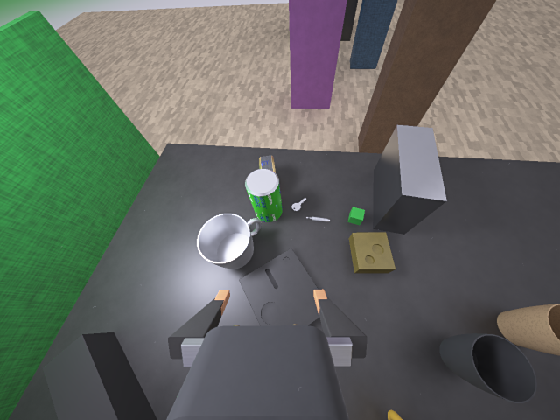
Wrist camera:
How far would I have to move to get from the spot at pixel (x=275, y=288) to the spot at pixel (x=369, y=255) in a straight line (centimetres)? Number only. 19.6
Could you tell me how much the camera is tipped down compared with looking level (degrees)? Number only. 61
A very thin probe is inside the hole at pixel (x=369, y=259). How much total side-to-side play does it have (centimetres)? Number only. 1.7
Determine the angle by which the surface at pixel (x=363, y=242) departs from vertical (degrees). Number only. 90
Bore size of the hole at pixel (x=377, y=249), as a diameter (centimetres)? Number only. 2.2
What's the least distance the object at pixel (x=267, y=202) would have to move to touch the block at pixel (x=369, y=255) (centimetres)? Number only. 16.2
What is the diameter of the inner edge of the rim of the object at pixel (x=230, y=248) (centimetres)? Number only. 9.6
